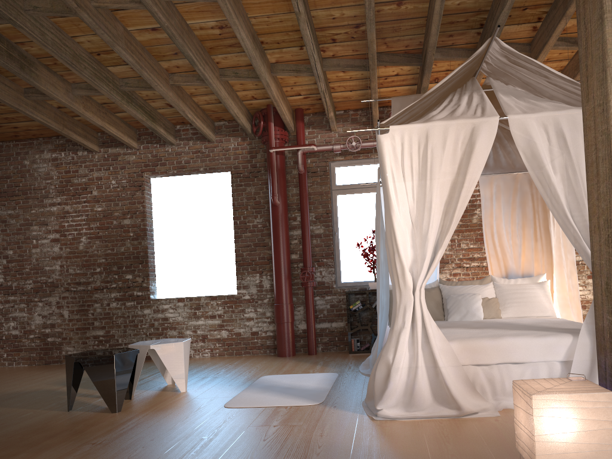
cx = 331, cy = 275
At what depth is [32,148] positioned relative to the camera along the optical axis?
785 centimetres

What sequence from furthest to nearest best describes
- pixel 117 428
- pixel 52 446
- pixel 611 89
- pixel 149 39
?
pixel 149 39
pixel 117 428
pixel 52 446
pixel 611 89

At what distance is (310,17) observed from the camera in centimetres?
487

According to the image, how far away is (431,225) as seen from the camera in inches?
149

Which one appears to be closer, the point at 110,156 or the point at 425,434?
the point at 425,434

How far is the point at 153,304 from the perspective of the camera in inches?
302

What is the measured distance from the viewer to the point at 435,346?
378 centimetres

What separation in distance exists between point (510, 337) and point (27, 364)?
710cm

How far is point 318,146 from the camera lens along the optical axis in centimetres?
704

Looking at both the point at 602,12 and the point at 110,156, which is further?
the point at 110,156

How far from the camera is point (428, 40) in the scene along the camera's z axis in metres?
5.12

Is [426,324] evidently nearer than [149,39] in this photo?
Yes

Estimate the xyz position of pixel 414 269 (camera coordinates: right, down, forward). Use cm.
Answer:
(61, -4, 388)

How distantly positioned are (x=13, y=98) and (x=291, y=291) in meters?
4.00

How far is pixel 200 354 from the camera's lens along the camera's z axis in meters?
7.59

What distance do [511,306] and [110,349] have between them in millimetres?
4001

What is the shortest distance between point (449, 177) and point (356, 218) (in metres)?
3.68

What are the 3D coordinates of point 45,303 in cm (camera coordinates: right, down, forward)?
(-426, 42, 783)

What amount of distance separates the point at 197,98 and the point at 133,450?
15.7ft

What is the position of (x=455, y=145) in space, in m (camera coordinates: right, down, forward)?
(0.88, -0.94, 3.80)

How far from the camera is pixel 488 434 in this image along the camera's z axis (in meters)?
3.21

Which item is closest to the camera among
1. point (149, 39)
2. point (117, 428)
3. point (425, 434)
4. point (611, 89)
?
point (611, 89)

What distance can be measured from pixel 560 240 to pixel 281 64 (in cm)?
357
